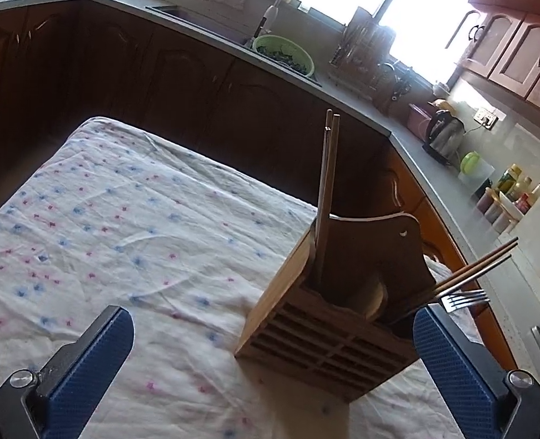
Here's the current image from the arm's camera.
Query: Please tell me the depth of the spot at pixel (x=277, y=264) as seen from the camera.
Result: The camera is 45cm from the spot at pixel (x=277, y=264).
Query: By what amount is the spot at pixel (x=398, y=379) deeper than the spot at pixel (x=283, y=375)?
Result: It's 7cm deeper.
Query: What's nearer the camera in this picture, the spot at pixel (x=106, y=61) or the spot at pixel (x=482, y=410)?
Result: Closer: the spot at pixel (x=482, y=410)
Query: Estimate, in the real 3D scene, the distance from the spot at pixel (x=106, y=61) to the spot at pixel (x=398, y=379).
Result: They're about 148cm apart.
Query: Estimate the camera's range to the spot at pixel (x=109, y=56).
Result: I'd say 121cm.
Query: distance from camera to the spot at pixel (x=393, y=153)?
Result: I'd estimate 131cm.
